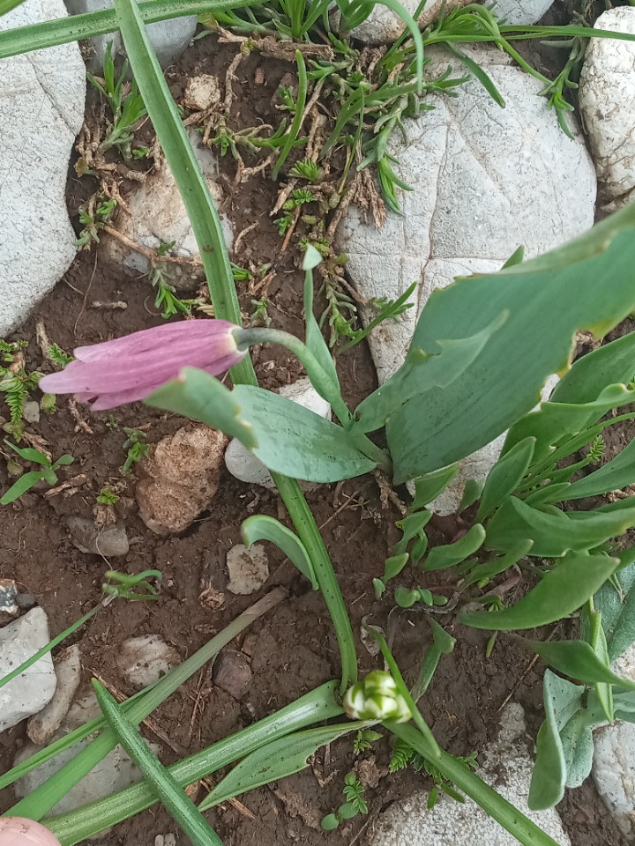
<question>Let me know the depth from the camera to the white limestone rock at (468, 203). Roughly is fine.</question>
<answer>20 cm</answer>
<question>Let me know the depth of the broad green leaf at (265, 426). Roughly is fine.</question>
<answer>15 cm</answer>
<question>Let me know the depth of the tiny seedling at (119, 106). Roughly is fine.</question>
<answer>20 cm</answer>
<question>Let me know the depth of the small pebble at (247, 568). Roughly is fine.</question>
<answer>20 cm</answer>
